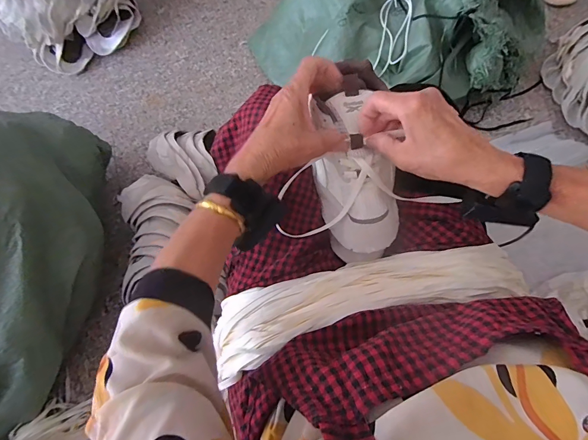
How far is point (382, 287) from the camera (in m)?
0.367
